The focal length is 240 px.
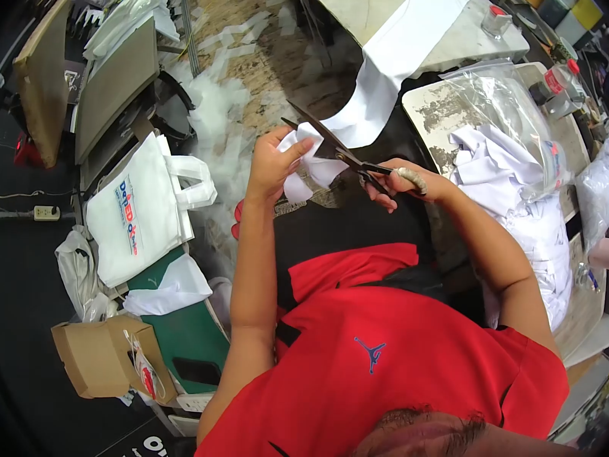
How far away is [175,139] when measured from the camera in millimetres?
1151

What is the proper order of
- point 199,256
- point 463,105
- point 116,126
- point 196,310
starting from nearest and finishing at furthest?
point 463,105
point 196,310
point 116,126
point 199,256

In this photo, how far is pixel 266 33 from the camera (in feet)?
4.06

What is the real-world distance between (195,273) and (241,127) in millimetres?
1081

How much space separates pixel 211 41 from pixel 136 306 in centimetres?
194.9

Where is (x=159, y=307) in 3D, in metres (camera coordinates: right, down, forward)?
(-0.397, 0.218, 0.529)

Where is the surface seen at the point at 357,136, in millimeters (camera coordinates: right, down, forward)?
(116, -203, 484)

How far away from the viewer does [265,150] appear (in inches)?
12.83

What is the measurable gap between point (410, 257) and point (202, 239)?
4.022 ft

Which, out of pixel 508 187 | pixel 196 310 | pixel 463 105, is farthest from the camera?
pixel 196 310

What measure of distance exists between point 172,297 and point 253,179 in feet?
1.33

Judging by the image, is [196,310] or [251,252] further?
[196,310]

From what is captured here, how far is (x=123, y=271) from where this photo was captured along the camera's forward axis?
0.52 meters

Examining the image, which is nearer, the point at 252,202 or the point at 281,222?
the point at 252,202

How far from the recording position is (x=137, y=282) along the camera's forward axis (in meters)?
0.56

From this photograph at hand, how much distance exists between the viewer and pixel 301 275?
1.693 feet

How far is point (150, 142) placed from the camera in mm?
472

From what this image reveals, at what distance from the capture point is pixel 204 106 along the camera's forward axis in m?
1.36

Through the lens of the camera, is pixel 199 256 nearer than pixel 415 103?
No

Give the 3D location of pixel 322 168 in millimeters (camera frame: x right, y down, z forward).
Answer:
(30, -100, 384)

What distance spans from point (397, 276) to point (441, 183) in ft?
0.69

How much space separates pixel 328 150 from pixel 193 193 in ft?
1.21

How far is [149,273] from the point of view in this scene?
0.55 metres
